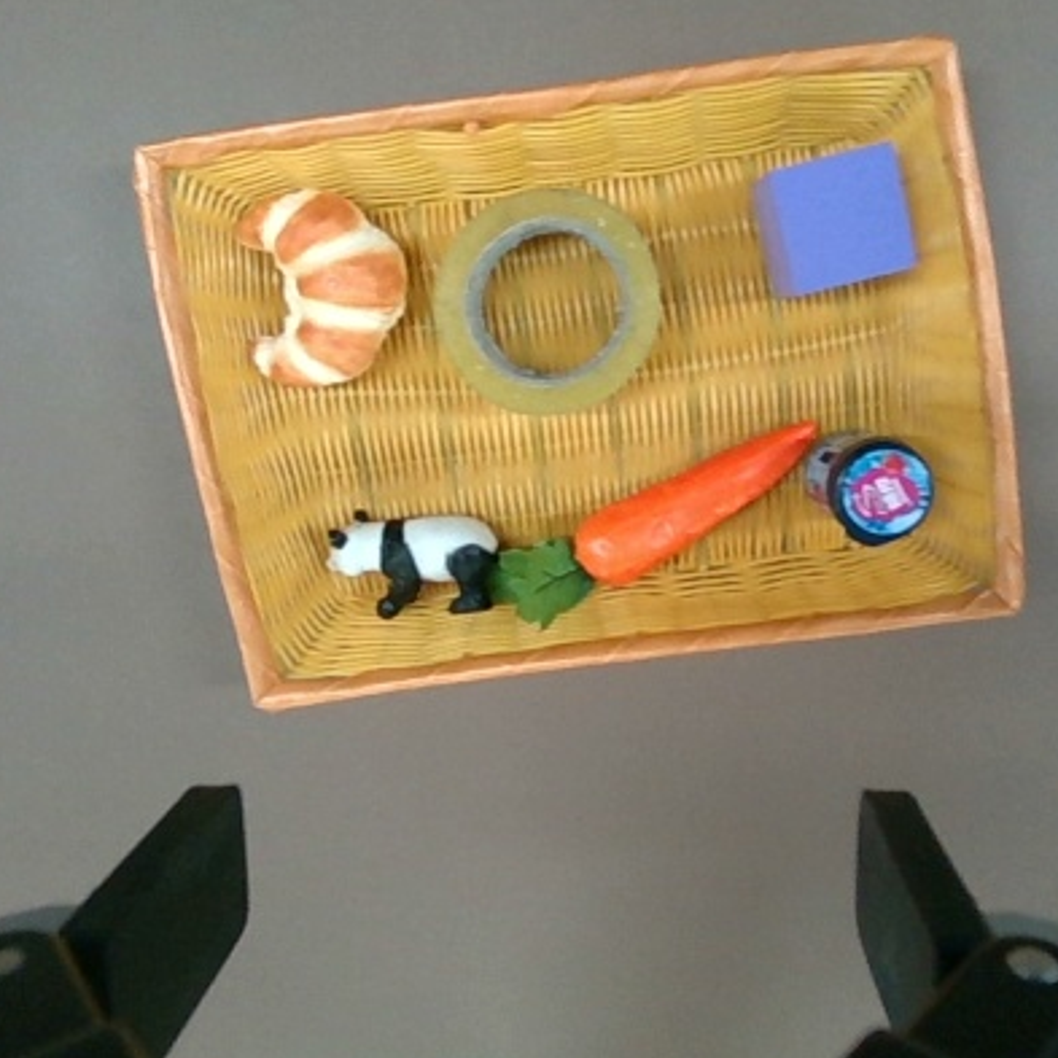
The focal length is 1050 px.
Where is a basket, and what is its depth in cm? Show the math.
Pixel: (897, 354)
Endpoints: (187, 431), (1001, 319)
Apparent size = √((1001 − 187)² + (431 − 319)²) = 822 px
Actual size ≈ 39.9 cm
Distance from the camera = focal length × actual size ÷ apparent size = 1050 × 39.9 ÷ 822 = 51.0 cm
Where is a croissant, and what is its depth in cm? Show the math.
Pixel: (343, 265)
Endpoints: (315, 192), (336, 382)
Apparent size = √((336 − 315)² + (382 − 192)²) = 191 px
Actual size ≈ 9.5 cm
Distance from the camera = focal length × actual size ÷ apparent size = 1050 × 9.5 ÷ 191 = 52.2 cm
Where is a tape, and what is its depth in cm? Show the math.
Pixel: (529, 216)
Endpoints: (434, 302), (660, 302)
Apparent size = 660 − 434 = 226 px
Actual size ≈ 11.1 cm
Distance from the camera = focal length × actual size ÷ apparent size = 1050 × 11.1 ÷ 226 = 51.6 cm
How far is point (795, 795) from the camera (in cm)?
60.4
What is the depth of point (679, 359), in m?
0.567
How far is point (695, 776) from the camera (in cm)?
60.3
